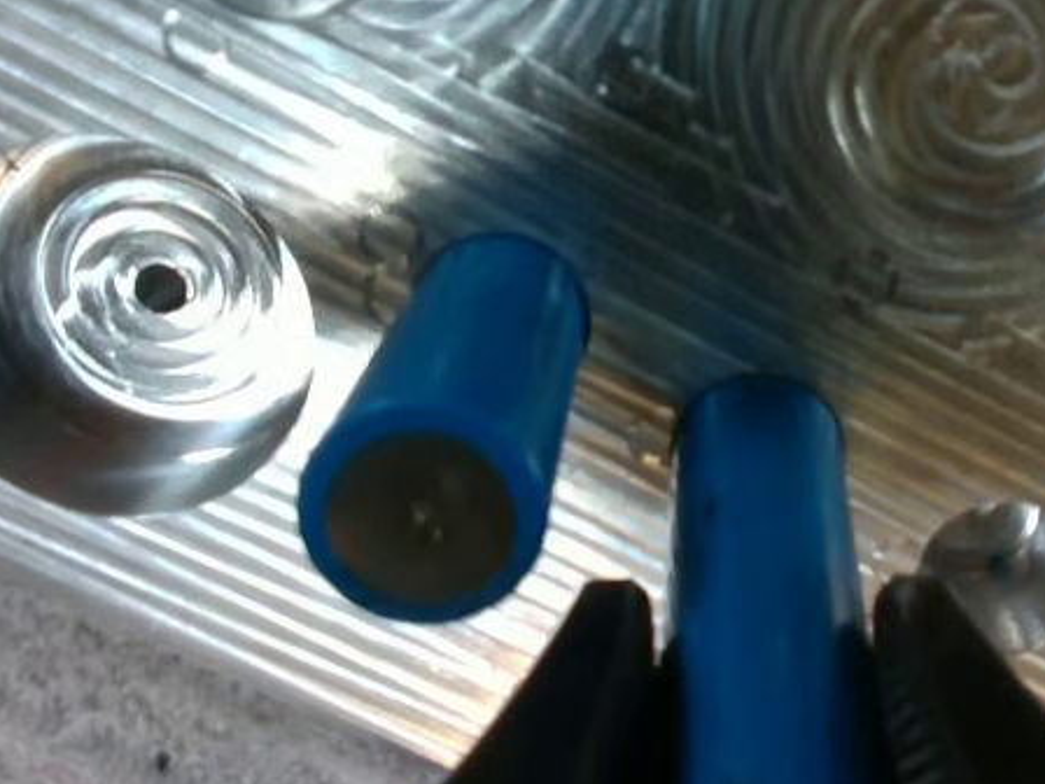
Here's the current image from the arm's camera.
Tell me how wide the blue cylinder located at (425, 488) is. I need it in cm. Answer: The breadth of the blue cylinder located at (425, 488) is about 1.7 centimetres.
I want to know how far the blue cylinder located at (425, 488) is from the camera. I need it in cm. Answer: The distance between the lens and the blue cylinder located at (425, 488) is 10.3 centimetres.
